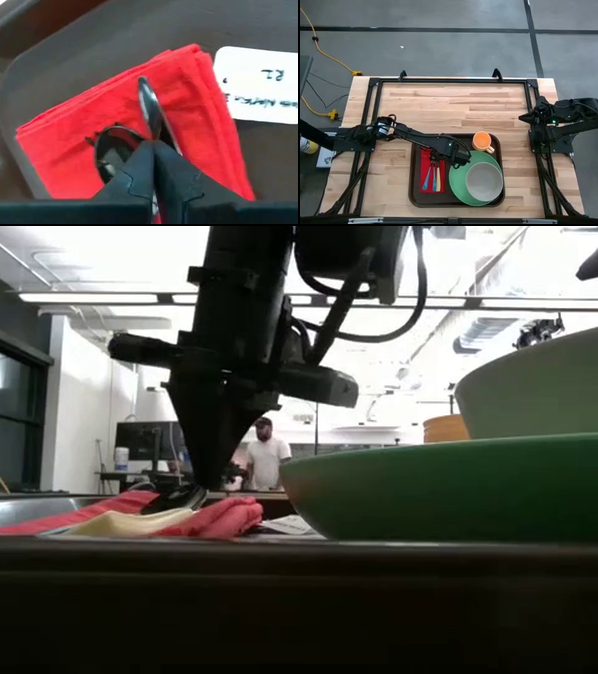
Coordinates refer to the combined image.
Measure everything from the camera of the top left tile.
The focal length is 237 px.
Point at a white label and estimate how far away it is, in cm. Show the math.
Location: (272, 84)
Edge pixels: (266, 121), (273, 51)
Apparent size = √((273 − 266)² + (121 − 51)²) = 70 px
Real size ≈ 3.5 cm
Distance from the camera = focal length × real size / apparent size = 237 × 3.5 / 70 = 11.8 cm
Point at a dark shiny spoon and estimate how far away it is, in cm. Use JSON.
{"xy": [146, 103], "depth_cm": 12.2}
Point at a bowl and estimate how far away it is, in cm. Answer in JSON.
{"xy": [110, 146], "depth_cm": 13.2}
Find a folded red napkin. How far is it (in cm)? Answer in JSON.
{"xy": [66, 131], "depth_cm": 13.8}
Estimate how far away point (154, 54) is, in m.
0.134
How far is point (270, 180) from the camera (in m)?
0.131
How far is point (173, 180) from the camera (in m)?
0.070
